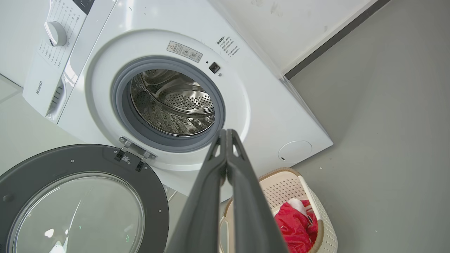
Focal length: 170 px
camera depth of the dial: 0.387 metres
the dial aperture needed: 0.038 metres
the dial end-to-end length: 0.054 metres
